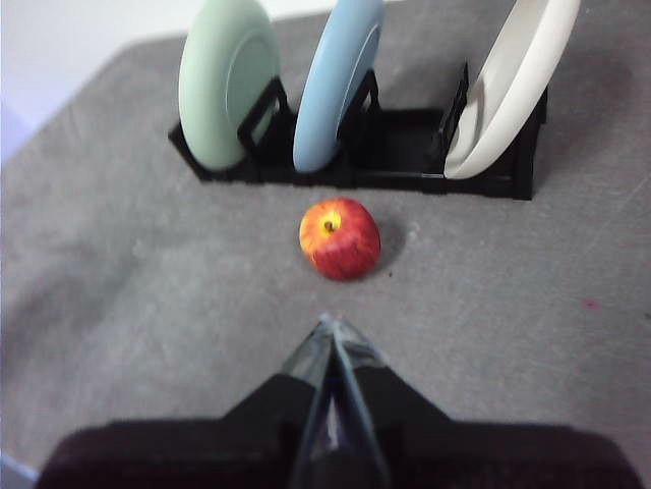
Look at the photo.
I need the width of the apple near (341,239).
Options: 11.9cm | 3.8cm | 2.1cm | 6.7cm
6.7cm

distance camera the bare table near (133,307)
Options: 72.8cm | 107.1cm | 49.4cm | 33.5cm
49.4cm

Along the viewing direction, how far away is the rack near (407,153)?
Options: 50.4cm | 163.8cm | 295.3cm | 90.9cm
50.4cm

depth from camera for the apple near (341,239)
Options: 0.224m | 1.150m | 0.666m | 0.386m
0.386m

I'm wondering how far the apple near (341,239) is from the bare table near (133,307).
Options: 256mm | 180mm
256mm

